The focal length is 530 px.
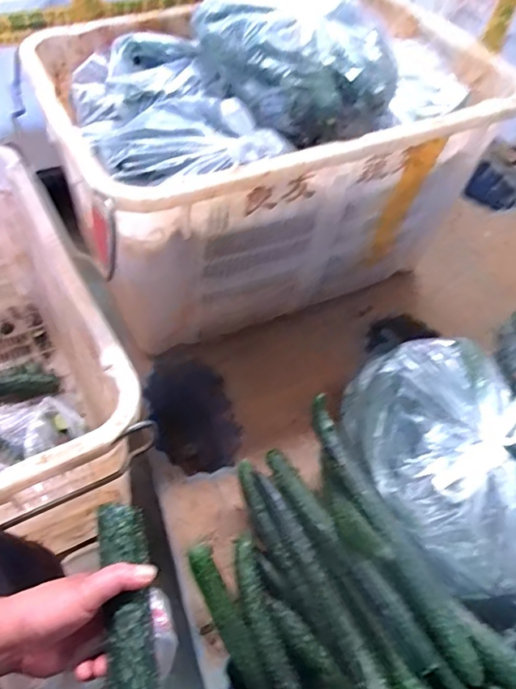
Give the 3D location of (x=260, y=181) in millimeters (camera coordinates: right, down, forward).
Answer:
(-2, -202, 703)

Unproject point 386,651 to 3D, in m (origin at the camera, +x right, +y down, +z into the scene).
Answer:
(0.138, 0.336, 0.569)

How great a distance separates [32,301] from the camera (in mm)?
1122

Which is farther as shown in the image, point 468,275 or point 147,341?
point 468,275

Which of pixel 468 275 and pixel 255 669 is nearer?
pixel 255 669

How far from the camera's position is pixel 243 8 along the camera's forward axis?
2.715 ft

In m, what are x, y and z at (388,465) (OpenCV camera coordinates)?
(0.160, 0.156, 0.682)

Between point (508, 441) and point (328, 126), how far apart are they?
0.483m

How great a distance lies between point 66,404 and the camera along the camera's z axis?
0.944 metres

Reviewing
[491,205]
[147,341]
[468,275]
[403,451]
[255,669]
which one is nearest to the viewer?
[255,669]

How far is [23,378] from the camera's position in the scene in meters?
0.975

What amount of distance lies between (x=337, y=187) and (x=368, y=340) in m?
0.336

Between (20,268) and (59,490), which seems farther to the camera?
(20,268)

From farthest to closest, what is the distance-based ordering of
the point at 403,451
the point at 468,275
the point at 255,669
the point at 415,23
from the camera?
the point at 468,275 > the point at 415,23 > the point at 403,451 > the point at 255,669

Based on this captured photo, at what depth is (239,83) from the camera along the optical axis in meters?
0.782

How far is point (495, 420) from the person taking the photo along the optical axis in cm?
74.3

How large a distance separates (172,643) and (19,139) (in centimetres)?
102.0

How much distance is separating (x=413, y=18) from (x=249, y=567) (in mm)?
970

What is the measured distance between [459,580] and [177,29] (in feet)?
3.016

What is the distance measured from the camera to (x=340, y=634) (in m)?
0.581

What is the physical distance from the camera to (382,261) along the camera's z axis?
1.039 m

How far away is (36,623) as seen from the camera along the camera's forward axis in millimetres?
351

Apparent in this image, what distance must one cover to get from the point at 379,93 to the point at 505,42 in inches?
32.51
